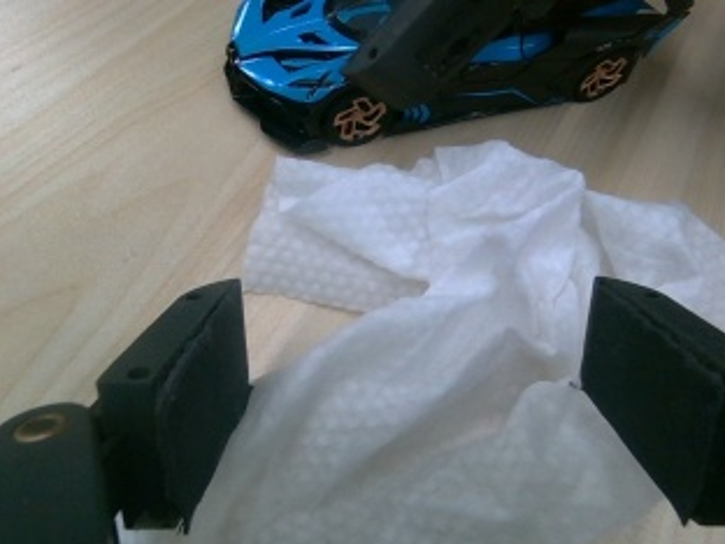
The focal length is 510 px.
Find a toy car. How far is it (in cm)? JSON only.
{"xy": [561, 52], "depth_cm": 15.6}
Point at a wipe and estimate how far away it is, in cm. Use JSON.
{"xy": [424, 447], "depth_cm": 10.2}
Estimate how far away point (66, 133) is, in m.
0.151
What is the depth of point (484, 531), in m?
0.094
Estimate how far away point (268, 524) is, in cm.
9.1
